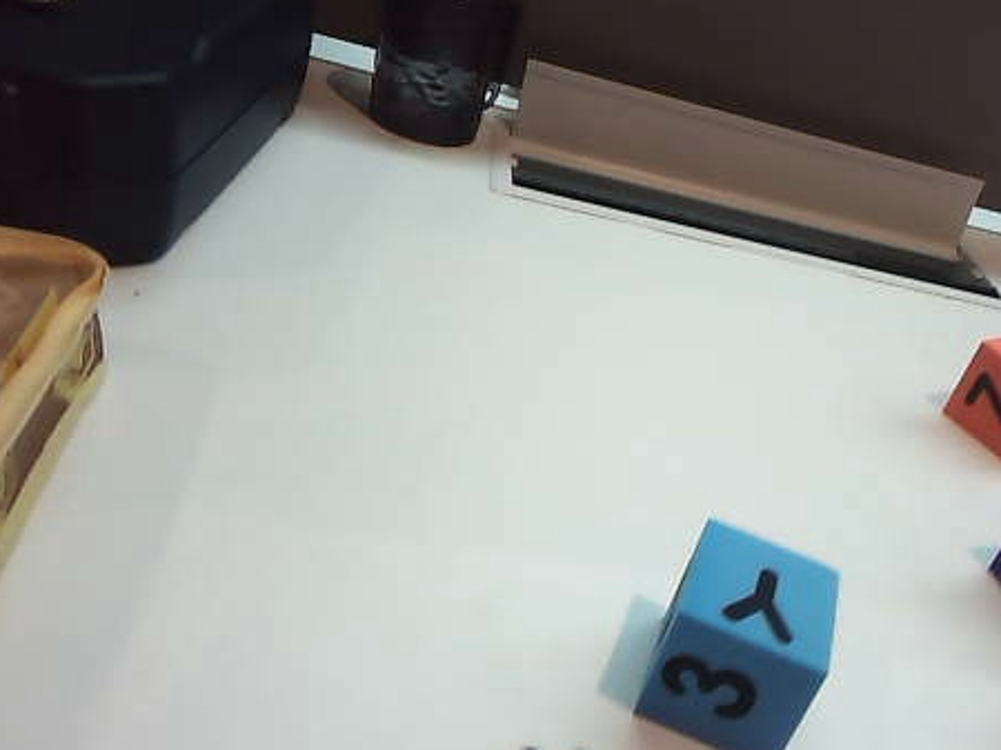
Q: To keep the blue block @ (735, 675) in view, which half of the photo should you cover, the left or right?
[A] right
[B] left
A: [B] left
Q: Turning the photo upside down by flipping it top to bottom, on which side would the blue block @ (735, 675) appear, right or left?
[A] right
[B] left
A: [A] right
